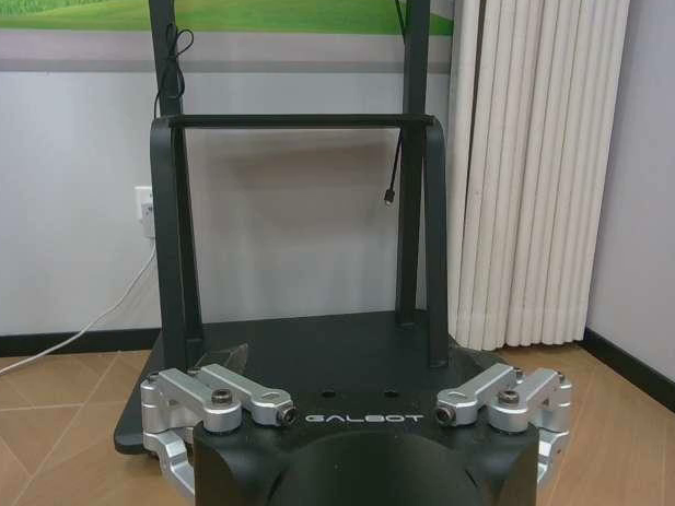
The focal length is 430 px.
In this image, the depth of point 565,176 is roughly 997 mm.
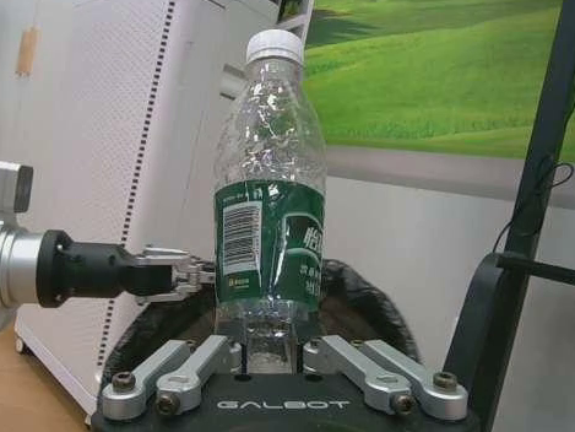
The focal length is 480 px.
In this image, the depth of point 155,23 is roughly 1006 mm.
